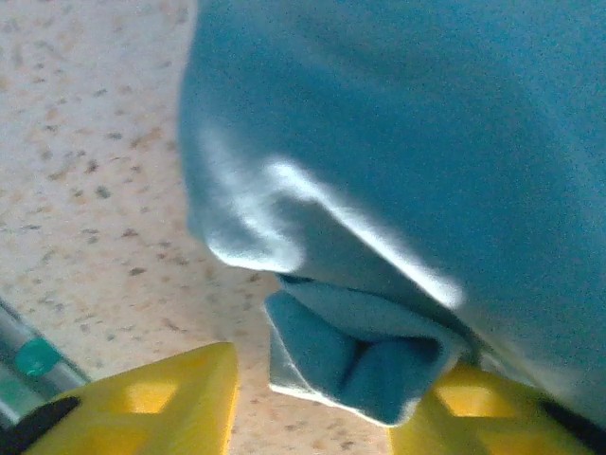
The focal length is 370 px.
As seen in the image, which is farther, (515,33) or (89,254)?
(89,254)

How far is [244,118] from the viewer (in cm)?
7.5

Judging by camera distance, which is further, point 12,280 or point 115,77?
point 12,280

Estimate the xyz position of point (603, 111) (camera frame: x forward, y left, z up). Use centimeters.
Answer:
(6.6, -5.4, 2.1)

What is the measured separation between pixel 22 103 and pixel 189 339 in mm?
77

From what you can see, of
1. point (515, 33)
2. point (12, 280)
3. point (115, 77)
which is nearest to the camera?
point (515, 33)

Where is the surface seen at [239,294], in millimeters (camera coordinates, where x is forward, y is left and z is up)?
(98, 17, -18)

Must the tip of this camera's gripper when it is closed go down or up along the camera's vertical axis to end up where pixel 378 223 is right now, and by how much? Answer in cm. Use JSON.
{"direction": "up", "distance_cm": 3.5}

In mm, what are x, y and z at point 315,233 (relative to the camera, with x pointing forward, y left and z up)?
(76, -3, -1)

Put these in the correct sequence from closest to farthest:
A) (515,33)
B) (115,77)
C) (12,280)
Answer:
(515,33)
(115,77)
(12,280)

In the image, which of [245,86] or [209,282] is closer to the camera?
[245,86]

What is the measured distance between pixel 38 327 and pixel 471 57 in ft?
0.467

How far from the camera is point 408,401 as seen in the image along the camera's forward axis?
0.069 metres

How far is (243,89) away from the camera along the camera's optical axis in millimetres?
74

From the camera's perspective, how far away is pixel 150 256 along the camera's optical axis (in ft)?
0.330

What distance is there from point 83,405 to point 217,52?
0.233 ft

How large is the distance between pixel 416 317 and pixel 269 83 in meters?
0.055

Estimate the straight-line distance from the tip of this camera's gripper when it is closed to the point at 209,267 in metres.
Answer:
0.035

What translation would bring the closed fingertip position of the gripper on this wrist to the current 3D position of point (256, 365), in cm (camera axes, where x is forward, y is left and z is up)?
(1.1, 1.5, -0.5)

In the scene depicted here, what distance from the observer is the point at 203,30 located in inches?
3.09

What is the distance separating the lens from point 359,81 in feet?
0.227

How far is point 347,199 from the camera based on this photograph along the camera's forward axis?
0.071 metres

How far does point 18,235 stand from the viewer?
109mm

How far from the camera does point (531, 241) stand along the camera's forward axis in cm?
6.5

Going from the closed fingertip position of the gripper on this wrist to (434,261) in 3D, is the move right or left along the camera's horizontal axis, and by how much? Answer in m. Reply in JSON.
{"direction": "right", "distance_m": 0.023}

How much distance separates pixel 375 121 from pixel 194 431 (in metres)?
0.065

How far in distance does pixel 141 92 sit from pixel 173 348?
71mm
